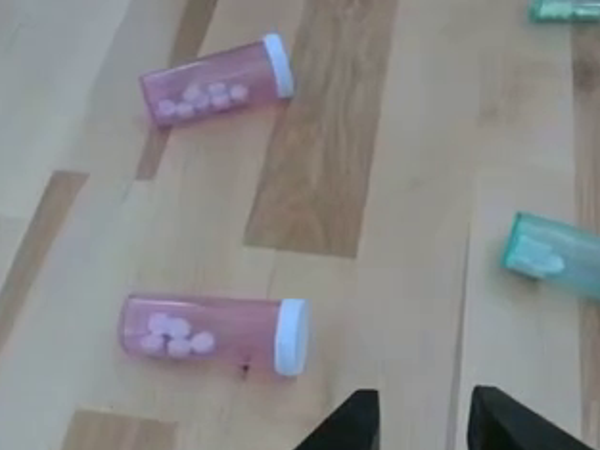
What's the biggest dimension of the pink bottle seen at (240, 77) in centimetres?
6.3 centimetres
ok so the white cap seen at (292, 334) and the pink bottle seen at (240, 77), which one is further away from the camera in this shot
the pink bottle
